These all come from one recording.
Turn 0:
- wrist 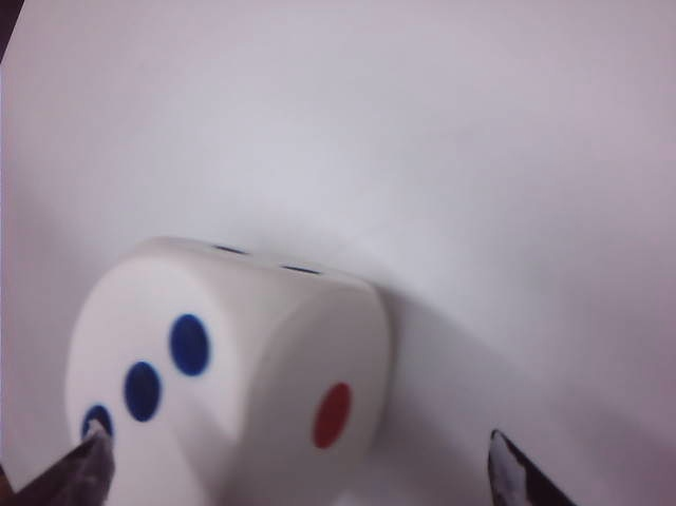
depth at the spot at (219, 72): 260 mm
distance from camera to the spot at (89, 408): 150 mm
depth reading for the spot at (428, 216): 190 mm
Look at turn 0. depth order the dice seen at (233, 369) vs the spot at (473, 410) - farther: the spot at (473, 410)
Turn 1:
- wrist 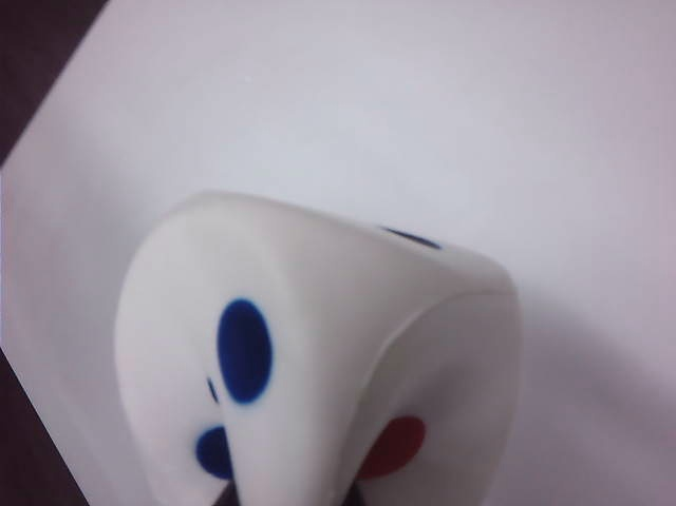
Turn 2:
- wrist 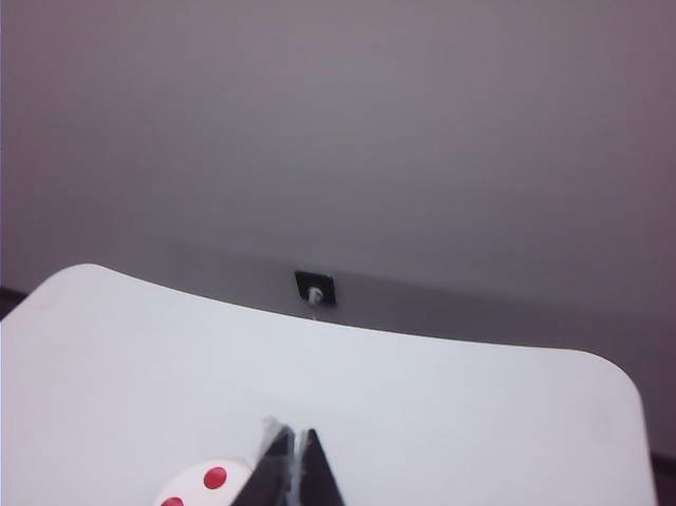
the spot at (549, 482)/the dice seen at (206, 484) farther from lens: the spot at (549, 482)
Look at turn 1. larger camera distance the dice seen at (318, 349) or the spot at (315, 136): the spot at (315, 136)
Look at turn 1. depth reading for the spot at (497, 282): 225 mm
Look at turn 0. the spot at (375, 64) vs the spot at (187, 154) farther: the spot at (187, 154)
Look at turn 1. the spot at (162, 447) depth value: 102 mm
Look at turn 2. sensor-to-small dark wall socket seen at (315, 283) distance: 1037 mm
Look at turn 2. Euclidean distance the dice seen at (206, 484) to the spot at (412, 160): 563 mm
